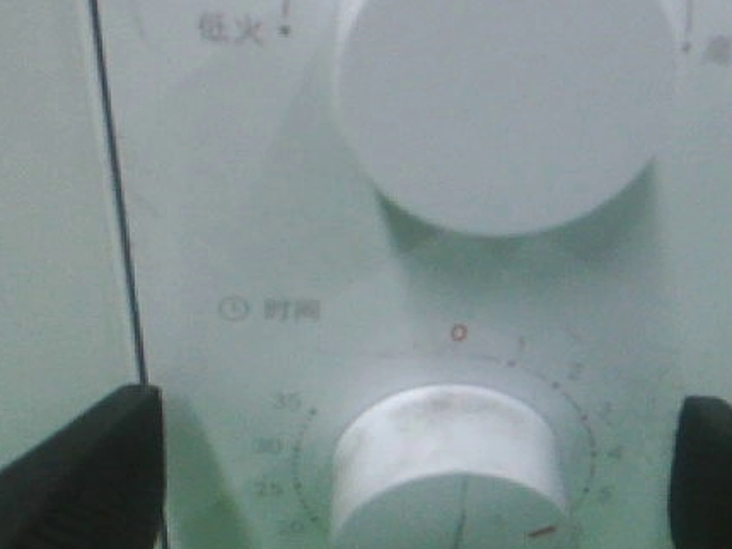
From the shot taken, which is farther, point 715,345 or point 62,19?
point 715,345

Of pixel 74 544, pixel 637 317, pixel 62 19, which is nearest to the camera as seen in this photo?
pixel 74 544

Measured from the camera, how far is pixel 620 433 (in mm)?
136

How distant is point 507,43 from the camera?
86 millimetres

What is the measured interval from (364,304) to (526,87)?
46 mm

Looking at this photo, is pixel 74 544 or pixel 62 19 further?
pixel 62 19

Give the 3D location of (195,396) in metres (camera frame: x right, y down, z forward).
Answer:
(-0.026, 0.018, 0.134)

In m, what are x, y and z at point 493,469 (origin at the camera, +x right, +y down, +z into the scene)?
(0.018, 0.027, 0.120)

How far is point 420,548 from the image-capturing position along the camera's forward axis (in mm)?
126

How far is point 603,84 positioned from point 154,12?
5.3cm

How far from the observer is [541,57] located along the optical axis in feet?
0.283

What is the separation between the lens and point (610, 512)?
14.6 cm

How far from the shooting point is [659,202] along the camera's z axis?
0.113 meters

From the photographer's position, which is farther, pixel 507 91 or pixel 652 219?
pixel 652 219

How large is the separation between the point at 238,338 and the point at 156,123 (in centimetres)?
3.5

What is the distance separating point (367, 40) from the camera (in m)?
0.086

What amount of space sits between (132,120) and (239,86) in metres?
0.015

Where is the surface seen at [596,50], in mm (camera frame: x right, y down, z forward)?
(24, -23, 86)

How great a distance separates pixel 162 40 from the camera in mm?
103

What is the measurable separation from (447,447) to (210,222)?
1.80 inches

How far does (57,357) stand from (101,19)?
53mm

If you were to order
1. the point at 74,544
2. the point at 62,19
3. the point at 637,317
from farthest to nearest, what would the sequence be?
the point at 637,317 → the point at 62,19 → the point at 74,544

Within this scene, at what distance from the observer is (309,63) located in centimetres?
10.4
